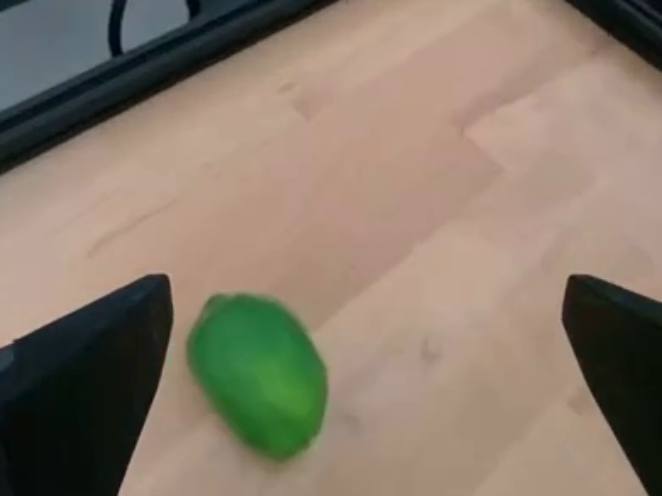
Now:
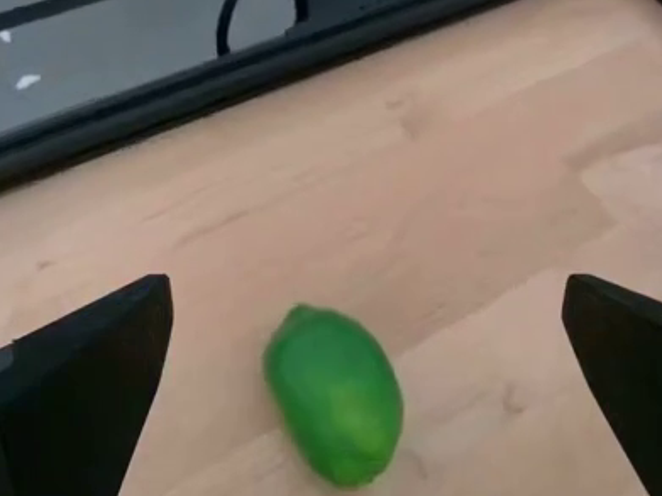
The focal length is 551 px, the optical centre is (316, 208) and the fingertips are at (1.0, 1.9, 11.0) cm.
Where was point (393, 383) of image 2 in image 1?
[314, 354]
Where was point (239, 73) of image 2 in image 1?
[139, 69]
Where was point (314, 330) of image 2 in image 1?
[230, 317]
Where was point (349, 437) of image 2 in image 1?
[279, 410]
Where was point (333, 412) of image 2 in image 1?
[260, 389]
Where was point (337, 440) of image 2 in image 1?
[268, 415]
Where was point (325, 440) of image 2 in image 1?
[257, 417]
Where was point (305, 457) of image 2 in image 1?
[241, 436]
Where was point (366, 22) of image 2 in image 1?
[253, 8]
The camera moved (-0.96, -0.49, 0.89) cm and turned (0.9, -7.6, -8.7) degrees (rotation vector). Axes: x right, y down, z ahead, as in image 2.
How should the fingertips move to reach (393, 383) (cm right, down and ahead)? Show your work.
In image 1: (314, 354)
Lens distortion: small
Corrected for the turn = (314, 354) rotated by (-0.9, 7.6, 8.7) degrees = (364, 368)
Shift in x = 364 - 393 = -29 px
Pixels from centre = 364 - 316 = 48 px
Depth = (focal length · move right - pixels from centre · move ahead) / shift = (551 · (-0.96) - 48 · 0.89) / (-29) = (-528.96 - 42.72) / (-29) = -571.68 / (-29) = 19.7 cm
Right of the camera = (x - centre x) · depth / focal length = (393 - 316) · 19.7 / 551 = 2.8 cm
Down from the camera = (y - centre y) · depth / focal length = (383 - 208) · 19.7 / 551 = 6.3 cm
Offset = (right, down, depth) - fingertips = (2.8, 6.3, 19.7) - (1.0, 1.9, 11.0) = (1.8, 4.4, 8.7) cm
Would closing now pinch that exact spot? no
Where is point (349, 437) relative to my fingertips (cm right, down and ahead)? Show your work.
In image 1: (279, 410)
Lens distortion: small
Corrected for the turn = (279, 410) rotated by (-0.9, 7.6, 8.7) degrees = (321, 417)
Shift in x = 321 - 349 = -28 px
Pixels from centre = 321 - 316 = 5 px
Depth = (focal length · move right - pixels from centre · move ahead) / shift = (551 · (-0.96) - 5 · 0.89) / (-28) = (-528.96 - 4.45) / (-28) = -533.41 / (-28) = 19.1 cm
Right of the camera = (x - centre x) · depth / focal length = (349 - 316) · 19.1 / 551 = 1.1 cm
Down from the camera = (y - centre y) · depth / focal length = (437 - 208) · 19.1 / 551 = 7.9 cm
Offset = (right, down, depth) - fingertips = (1.1, 7.9, 19.1) - (1.0, 1.9, 11.0) = (0.1, 6.0, 8.1) cm
Would closing now pinch that exact spot? no
